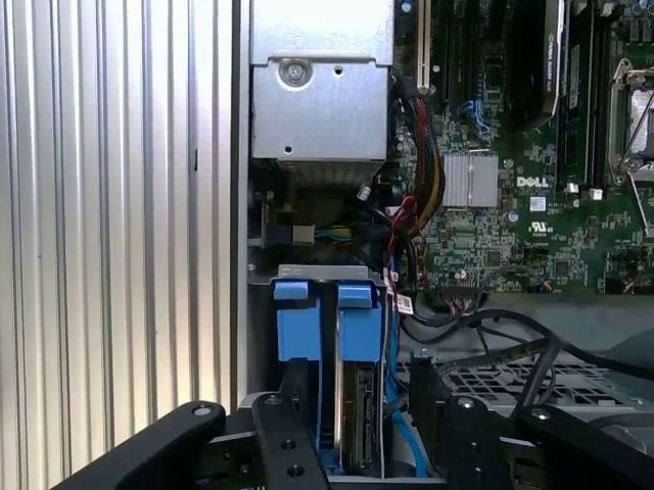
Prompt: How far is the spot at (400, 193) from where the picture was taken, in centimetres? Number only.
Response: 29.9

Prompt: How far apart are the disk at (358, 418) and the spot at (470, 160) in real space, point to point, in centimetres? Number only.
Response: 22.1

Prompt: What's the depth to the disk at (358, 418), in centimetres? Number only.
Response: 20.7

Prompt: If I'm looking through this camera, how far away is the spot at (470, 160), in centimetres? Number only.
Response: 32.5

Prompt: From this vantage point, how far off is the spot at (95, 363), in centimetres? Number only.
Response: 35.3

